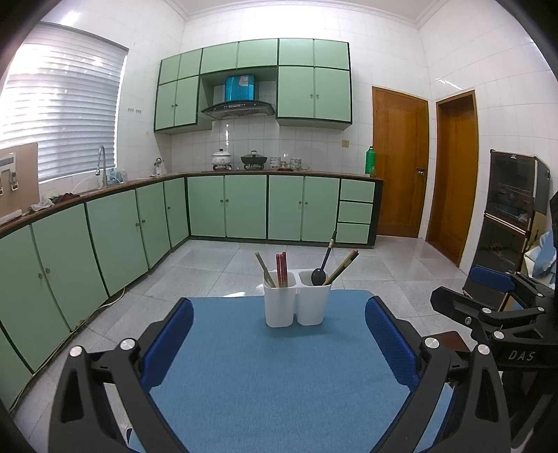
range to point 458,210 ... 1.84m.
spatial distance the blue mat at 275,376 to the black spoon at 320,272 ... 0.25m.
the white two-compartment utensil holder at 296,300 depth value ... 0.45m.
point 266,398 distance from lens ... 0.29m.
point 242,92 camera distance ... 1.96m.
the sink tap at 102,164 camera depth ... 1.31m.
which nearer the blue mat at 275,376 vs the black spoon at 320,272 ... The blue mat.
